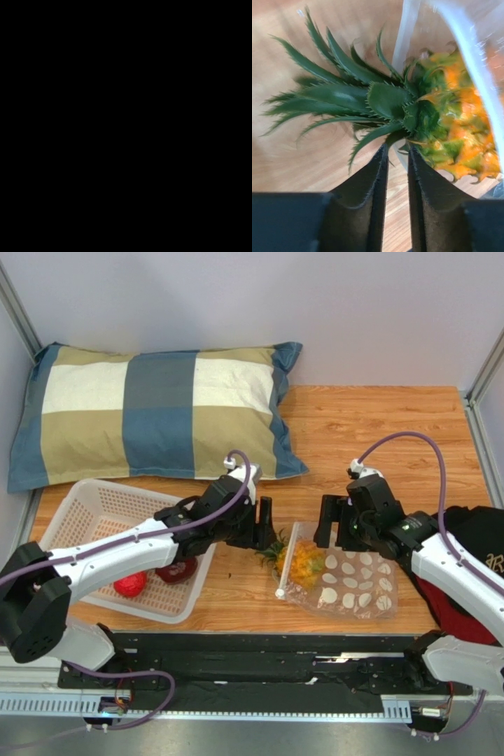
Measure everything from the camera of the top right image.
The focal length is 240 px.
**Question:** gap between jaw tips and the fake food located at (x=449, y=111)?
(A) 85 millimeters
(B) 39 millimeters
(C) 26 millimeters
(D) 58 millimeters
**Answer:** (B)

